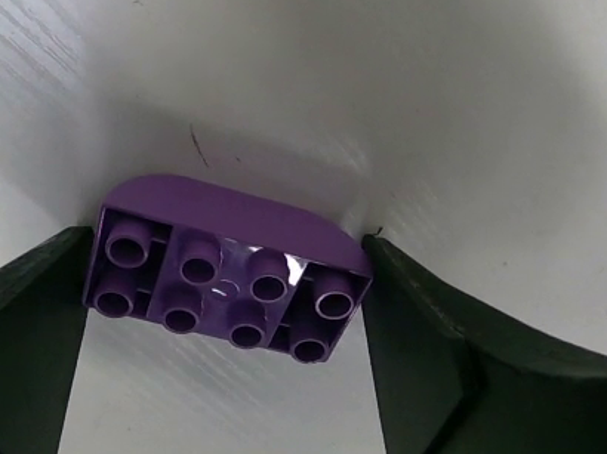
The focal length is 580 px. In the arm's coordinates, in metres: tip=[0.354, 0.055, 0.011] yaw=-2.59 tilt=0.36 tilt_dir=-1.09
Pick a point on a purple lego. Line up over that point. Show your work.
Purple lego: pixel (246, 271)
Going straight down, the gripper lands at: (225, 246)
Error right in the picture ≈ 0.005 m
Error up in the picture ≈ 0.010 m, after correcting for the viewing angle (in raw pixels, the point is below the landing spot)
Picture right, in the arm's axes = (cos(yaw), sin(yaw)) = (cos(-2.59), sin(-2.59)) = (-0.852, -0.524)
Picture up, in the arm's axes = (-sin(yaw), cos(yaw)) = (0.524, -0.852)
Move = error right × picture right + error up × picture up = 0.005 × (-0.852, -0.524) + 0.010 × (0.524, -0.852) = (0.001, -0.011) m
Goal = tip + move = (0.354, 0.055) + (0.001, -0.011) = (0.355, 0.044) m
Distance to move = √(0.001² + (-0.011)²) = 0.011 m
Already lined up (within 0.02 m)? 0.011 < 0.02, so yes
